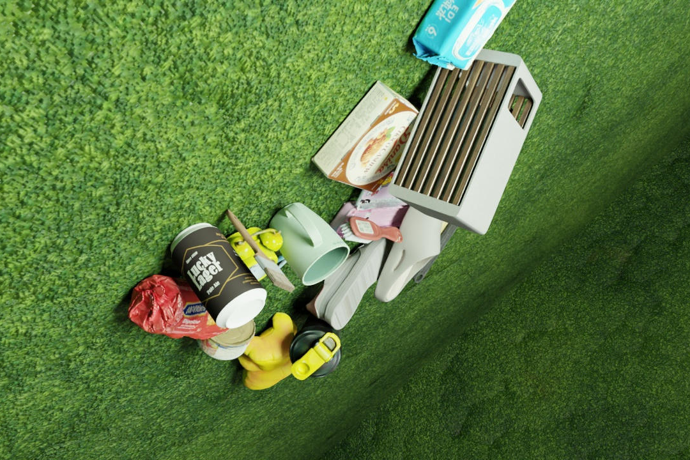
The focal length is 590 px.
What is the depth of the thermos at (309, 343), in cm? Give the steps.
Edge pixels: (314, 316), (314, 377)
True span parallel to the image plane: about 11.9 cm
Apparent span = 377 - 316 = 61 px
Depth = focal length * true span / apparent span = 590 * 11.9 / 61 = 115.1 cm
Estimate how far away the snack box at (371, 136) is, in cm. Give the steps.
Edge pixels: (407, 100), (339, 182)
True span parallel to the image plane: about 15.3 cm
Apparent span = sqrt((407 - 339)^2 + (182 - 100)^2) = 107 px
Depth = focal length * true span / apparent span = 590 * 15.3 / 107 = 84.4 cm
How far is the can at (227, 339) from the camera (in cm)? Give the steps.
Edge pixels: (201, 349), (255, 328)
True span parallel to the image plane: about 9.3 cm
Apparent span = sqrt((255 - 201)^2 + (349 - 328)^2) = 58 px
Depth = focal length * true span / apparent span = 590 * 9.3 / 58 = 94.6 cm
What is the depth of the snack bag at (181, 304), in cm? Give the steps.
Edge pixels: (128, 307), (227, 329)
True span parallel to the image plane: about 13.9 cm
Apparent span = sqrt((227 - 128)^2 + (329 - 307)^2) = 101 px
Depth = focal length * true span / apparent span = 590 * 13.9 / 101 = 81.2 cm
